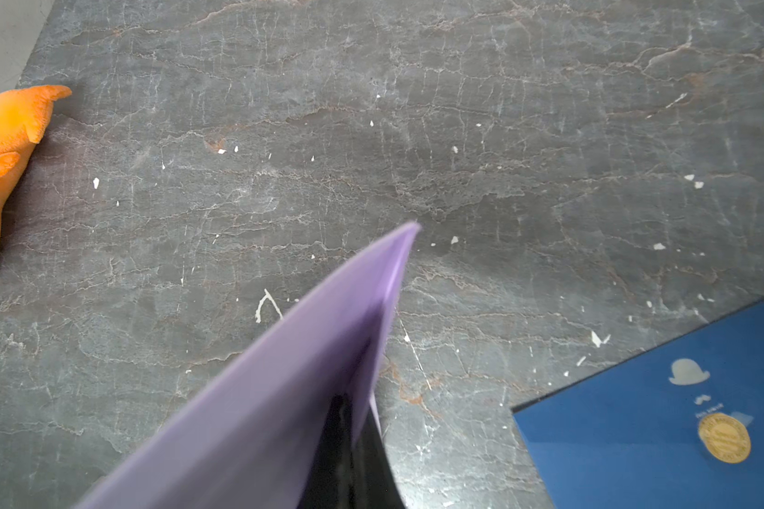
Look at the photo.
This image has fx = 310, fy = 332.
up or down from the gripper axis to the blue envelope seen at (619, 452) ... down
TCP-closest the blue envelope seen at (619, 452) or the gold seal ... blue envelope
